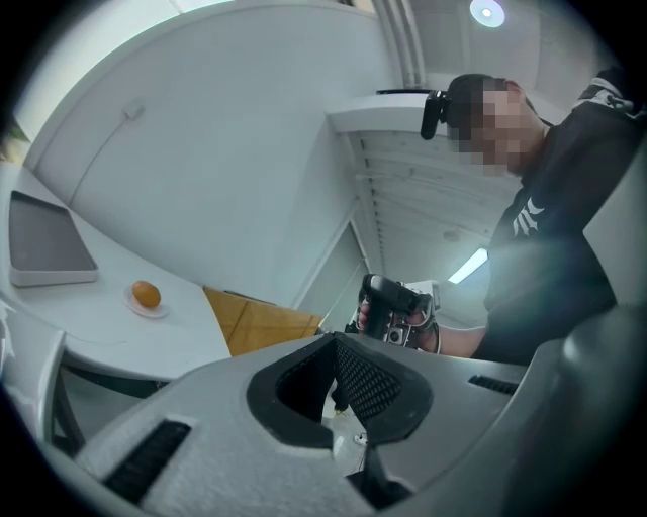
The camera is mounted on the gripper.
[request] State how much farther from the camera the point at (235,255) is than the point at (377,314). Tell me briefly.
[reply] 0.81 metres behind.
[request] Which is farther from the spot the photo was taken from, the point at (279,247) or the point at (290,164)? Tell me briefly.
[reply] The point at (279,247) is further away.
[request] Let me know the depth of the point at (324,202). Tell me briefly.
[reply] Roughly 1.70 metres from the viewpoint.
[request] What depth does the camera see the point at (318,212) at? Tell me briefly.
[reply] The camera is 1.70 metres from the point at (318,212).
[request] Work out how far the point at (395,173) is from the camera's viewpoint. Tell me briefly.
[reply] The depth is 1.80 metres.
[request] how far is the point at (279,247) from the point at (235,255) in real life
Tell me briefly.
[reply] ~0.44 metres
